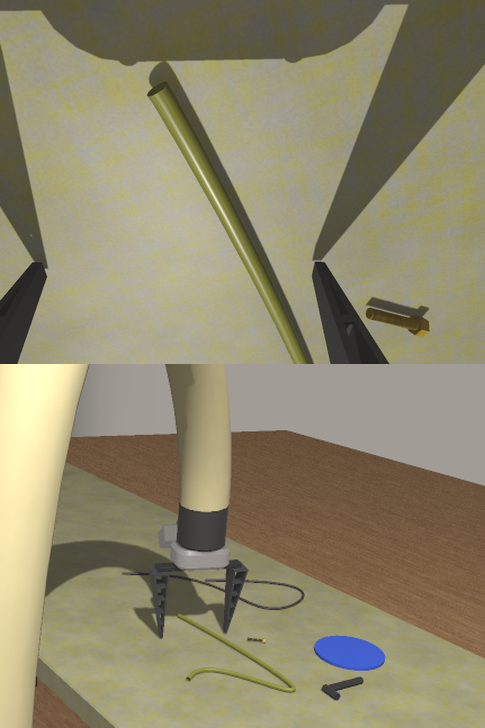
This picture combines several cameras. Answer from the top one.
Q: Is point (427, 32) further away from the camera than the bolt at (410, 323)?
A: no
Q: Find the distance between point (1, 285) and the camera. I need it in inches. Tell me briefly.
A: Seen from the camera, point (1, 285) lies at a depth of 5.0 in.
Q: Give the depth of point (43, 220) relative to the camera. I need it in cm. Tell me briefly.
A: From the viewpoint of this photo, point (43, 220) is 11.3 cm away.
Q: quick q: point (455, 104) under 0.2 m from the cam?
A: yes
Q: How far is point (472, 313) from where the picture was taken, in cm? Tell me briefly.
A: Point (472, 313) lies at roughly 15.4 cm from the camera.
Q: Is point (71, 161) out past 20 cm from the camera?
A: no
